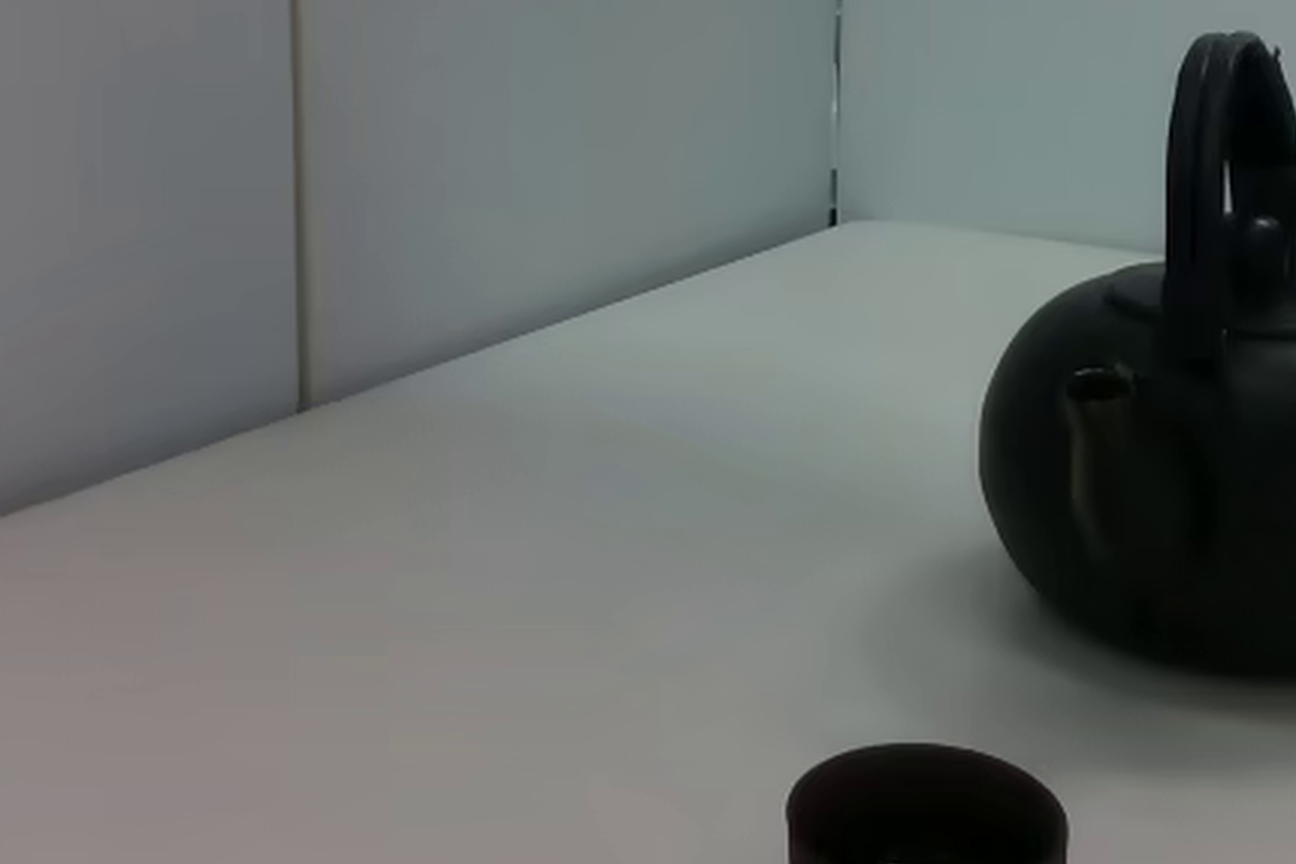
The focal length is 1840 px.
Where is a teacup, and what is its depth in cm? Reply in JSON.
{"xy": [925, 832], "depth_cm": 34.2}
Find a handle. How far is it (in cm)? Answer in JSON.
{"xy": [1218, 161], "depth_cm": 44.0}
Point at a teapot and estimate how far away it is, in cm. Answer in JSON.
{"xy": [1249, 472], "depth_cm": 42.3}
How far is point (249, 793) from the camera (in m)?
0.399
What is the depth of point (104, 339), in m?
0.585
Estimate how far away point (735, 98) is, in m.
0.910
